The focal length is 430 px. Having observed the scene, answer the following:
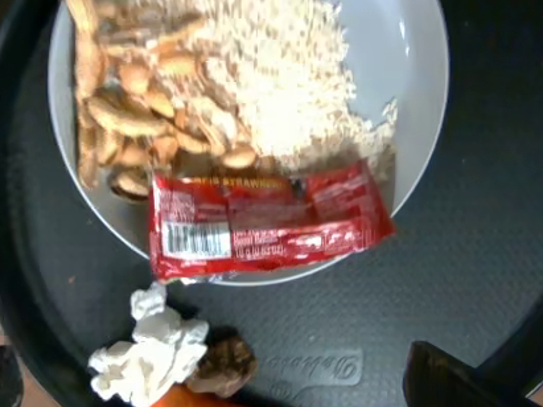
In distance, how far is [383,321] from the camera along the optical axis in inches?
10.64

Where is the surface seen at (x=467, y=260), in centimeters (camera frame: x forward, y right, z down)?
(27.3, 11.6, 3.5)

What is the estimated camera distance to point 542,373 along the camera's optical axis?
283 mm

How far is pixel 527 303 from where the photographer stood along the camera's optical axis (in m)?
0.291

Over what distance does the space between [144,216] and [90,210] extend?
0.104 ft

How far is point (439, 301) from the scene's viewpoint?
276 mm

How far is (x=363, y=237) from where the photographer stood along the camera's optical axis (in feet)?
0.688

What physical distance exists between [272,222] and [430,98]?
104 mm

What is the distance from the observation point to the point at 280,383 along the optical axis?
26.4 cm

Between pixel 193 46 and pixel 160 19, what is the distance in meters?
0.018

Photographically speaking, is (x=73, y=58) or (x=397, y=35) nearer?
(x=73, y=58)

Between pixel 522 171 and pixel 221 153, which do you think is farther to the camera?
pixel 522 171

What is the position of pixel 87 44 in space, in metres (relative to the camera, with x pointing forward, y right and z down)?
(0.177, -0.079, -0.068)

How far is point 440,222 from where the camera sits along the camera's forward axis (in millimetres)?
263

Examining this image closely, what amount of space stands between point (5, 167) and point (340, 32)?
0.178 m

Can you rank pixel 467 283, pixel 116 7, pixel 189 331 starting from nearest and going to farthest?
pixel 116 7 < pixel 189 331 < pixel 467 283

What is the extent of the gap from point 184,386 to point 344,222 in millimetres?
125

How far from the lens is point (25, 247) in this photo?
0.684ft

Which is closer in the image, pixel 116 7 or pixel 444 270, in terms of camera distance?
pixel 116 7

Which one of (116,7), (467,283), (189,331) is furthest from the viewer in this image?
(467,283)

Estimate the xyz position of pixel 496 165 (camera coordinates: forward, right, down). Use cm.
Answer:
(26.2, 12.7, -2.1)

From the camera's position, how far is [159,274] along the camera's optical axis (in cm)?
19.3
